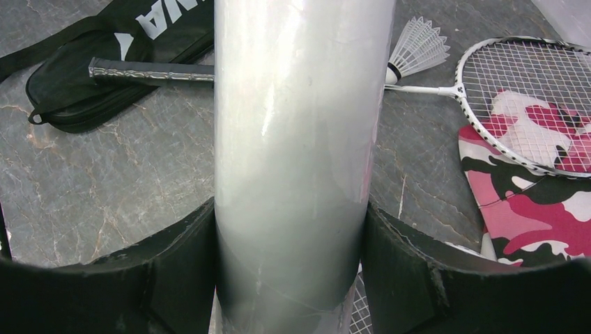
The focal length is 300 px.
Compared with the fingertips, the bag near 142,30 sits off to the side by 18 cm to the left.
The forward offset of the racket near 520,90 from the gripper's fingertips along the approach axis is 22 cm.
The arm's lateral step to align the jaws with the racket near 520,90 is 28 cm to the right.
The long white tube near 302,49 has a depth from the camera of 9 cm.
